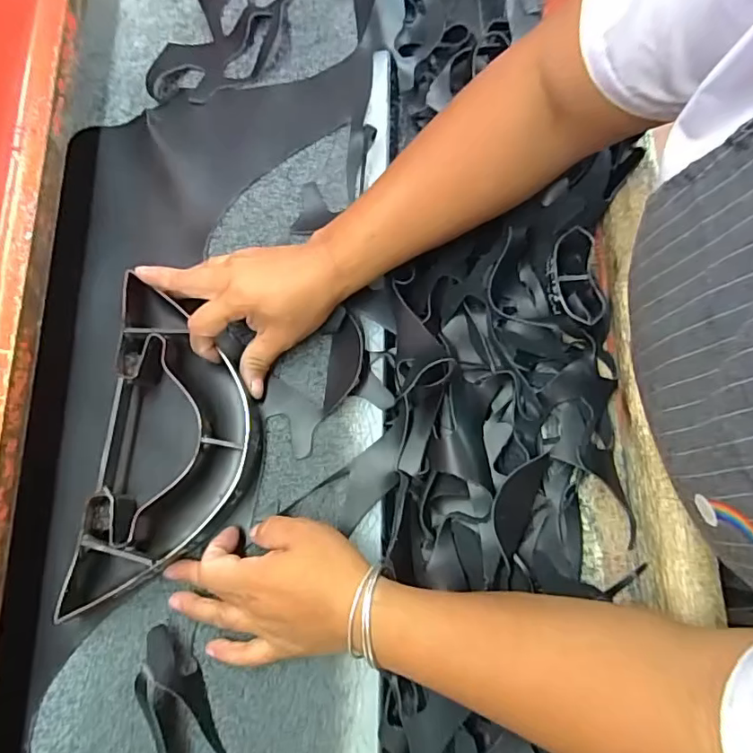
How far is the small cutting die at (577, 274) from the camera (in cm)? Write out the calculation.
Opposite edges: (572, 227), (591, 326)
Real size ~ 8.0 cm
Size in the image = sqrt((591 - 572)**2 + (326 - 227)**2) = 101 px
Focal length ~ 520 px
Depth = focal length * real size / size in the image = 520 * 8.0 / 101 = 41.2 cm
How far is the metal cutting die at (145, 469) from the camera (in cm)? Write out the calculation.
Opposite edges: (132, 273), (58, 625)
Real size ~ 28.1 cm
Size in the image = sqrt((132 - 58)**2 + (625 - 273)**2) = 360 px
Depth = focal length * real size / size in the image = 520 * 28.1 / 360 = 40.6 cm
